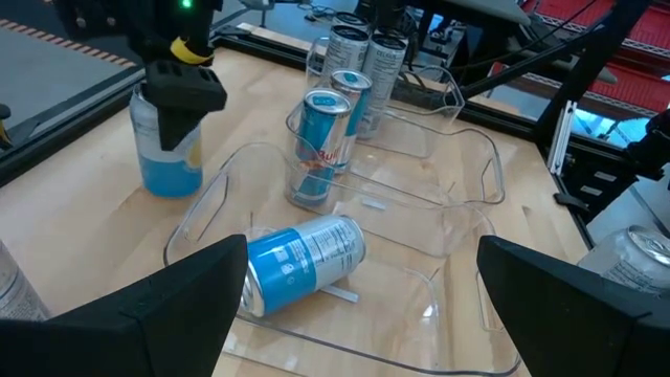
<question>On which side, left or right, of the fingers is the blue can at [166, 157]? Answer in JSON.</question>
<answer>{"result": "left"}</answer>
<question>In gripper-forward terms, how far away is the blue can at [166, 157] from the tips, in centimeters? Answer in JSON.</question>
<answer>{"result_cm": 24.4}</answer>
